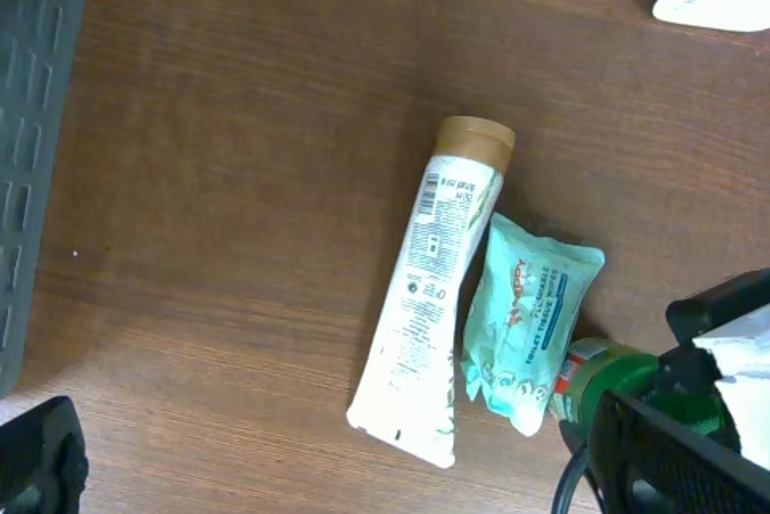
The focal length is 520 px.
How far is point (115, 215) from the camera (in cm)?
35.3
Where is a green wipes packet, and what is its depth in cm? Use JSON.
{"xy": [541, 271], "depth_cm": 32.0}
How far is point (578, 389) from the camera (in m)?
0.31
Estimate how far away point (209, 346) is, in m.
0.35
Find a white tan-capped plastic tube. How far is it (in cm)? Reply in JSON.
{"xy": [400, 411], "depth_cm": 32.6}
